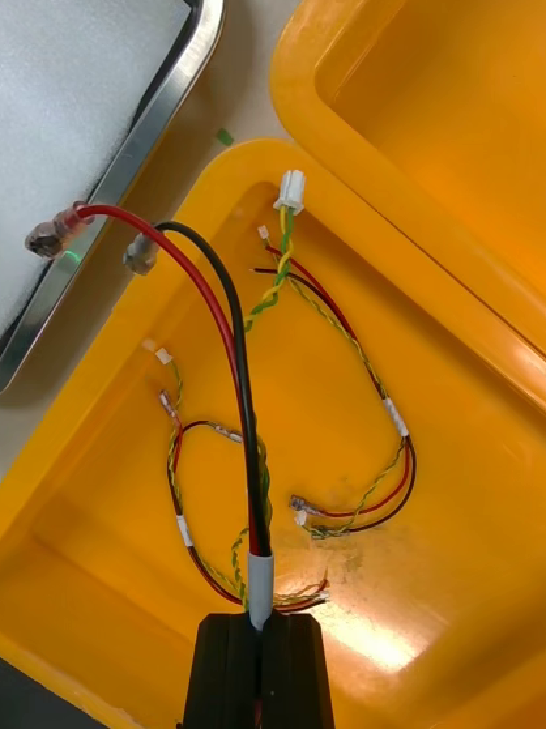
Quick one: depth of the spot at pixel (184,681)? 31.8 centimetres
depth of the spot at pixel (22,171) 25.1 centimetres
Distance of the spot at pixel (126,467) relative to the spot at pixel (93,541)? 6.3 centimetres
